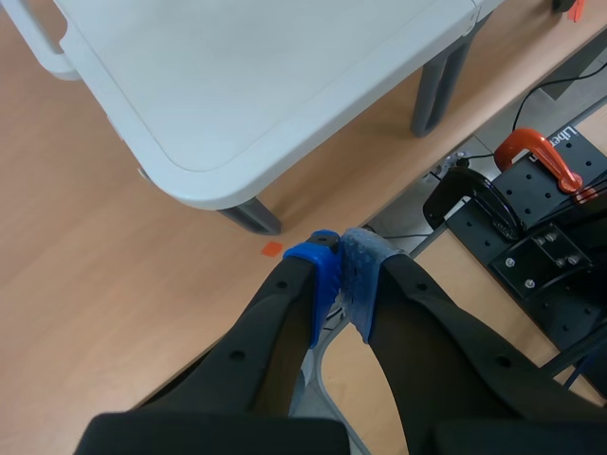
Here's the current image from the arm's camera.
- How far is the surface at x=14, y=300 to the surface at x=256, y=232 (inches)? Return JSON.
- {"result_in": 15.1}
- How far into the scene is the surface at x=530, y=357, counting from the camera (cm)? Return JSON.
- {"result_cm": 40.9}
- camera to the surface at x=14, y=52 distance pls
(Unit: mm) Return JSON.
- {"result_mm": 624}
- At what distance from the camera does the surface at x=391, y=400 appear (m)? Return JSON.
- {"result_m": 0.427}
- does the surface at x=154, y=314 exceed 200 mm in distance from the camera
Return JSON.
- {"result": true}
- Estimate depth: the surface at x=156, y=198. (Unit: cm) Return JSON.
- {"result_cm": 53.8}
